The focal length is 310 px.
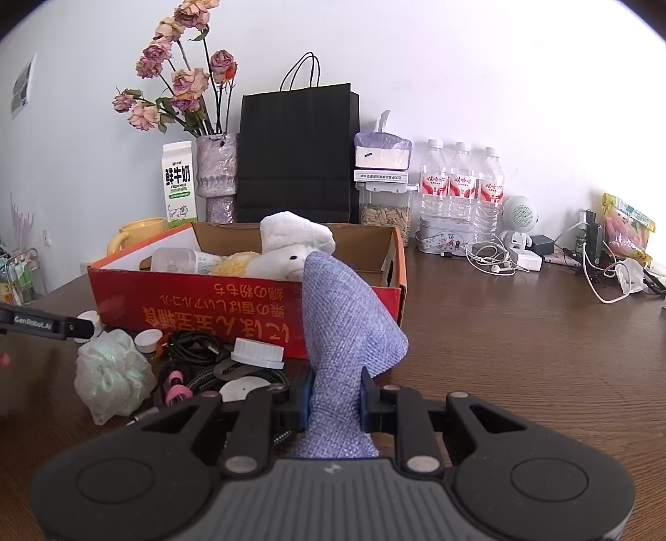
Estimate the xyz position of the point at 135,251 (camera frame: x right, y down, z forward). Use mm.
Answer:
(-253, -62, 333)

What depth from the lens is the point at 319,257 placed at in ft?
0.594

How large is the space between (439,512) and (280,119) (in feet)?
2.191

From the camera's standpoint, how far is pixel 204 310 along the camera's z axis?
246 millimetres

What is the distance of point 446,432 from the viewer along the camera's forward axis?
0.084 meters

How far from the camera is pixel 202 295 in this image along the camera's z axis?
23.8 centimetres

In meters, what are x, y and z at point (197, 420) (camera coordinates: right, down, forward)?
(-0.035, 0.031, 0.070)

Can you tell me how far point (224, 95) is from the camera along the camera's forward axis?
62.6cm

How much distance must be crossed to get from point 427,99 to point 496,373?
597 millimetres

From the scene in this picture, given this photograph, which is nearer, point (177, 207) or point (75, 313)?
point (75, 313)

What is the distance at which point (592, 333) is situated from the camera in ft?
0.929

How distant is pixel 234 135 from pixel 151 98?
17.11 inches

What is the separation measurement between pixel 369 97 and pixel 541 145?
40.8 cm

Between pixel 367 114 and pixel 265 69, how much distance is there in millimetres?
290

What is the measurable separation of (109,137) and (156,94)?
275mm

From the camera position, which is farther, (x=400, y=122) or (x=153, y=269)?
(x=400, y=122)

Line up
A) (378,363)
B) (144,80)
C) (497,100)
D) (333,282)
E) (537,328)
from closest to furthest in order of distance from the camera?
(378,363) < (333,282) < (537,328) < (497,100) < (144,80)

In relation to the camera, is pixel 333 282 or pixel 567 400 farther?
pixel 567 400

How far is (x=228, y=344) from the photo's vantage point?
257 mm

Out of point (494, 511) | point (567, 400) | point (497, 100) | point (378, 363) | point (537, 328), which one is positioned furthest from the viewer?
point (497, 100)

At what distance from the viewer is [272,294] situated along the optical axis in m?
0.227

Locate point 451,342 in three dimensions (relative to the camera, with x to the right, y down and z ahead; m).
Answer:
(0.112, 0.041, 0.280)

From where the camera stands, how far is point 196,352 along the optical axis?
8.99 inches
